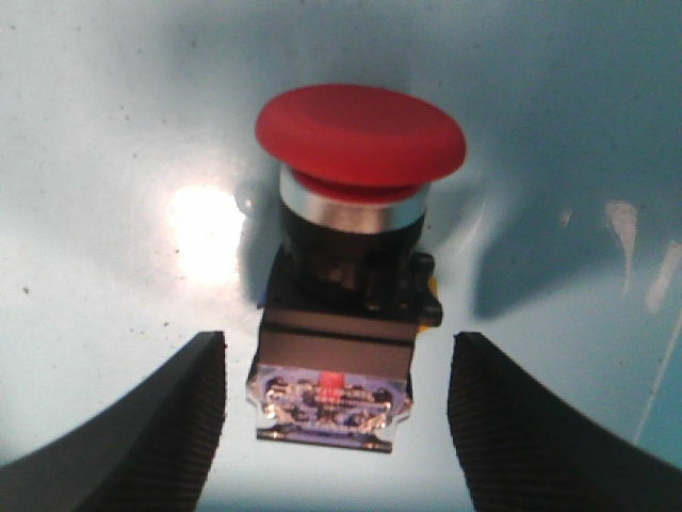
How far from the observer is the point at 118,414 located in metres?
0.079

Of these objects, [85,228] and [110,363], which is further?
[110,363]

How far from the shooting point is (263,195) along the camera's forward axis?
0.130 m

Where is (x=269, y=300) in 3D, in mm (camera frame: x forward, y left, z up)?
(108, 14, -12)

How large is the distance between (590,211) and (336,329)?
7.0 centimetres

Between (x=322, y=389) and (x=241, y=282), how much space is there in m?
0.041

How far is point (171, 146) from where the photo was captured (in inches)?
4.94

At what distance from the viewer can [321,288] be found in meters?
0.107

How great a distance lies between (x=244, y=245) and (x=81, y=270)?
0.151ft

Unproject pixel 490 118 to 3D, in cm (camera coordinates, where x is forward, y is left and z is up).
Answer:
(11.9, -3.5, 2.8)

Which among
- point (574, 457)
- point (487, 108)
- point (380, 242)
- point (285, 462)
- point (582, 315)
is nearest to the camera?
point (574, 457)

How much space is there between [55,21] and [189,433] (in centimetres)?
9.1

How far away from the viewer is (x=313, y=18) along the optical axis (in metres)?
0.111

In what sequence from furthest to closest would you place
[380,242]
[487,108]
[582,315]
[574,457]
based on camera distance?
[582,315], [487,108], [380,242], [574,457]

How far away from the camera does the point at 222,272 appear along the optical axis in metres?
0.141

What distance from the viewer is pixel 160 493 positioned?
0.233 ft

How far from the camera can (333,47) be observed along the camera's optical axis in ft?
0.372

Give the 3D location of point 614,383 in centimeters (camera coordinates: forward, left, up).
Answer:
(15.3, -8.0, -4.0)

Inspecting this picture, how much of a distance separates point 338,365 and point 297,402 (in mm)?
15

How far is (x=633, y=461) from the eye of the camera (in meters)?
0.068

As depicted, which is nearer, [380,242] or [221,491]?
[380,242]

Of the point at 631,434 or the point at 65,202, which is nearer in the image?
the point at 65,202

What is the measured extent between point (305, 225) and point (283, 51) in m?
0.042
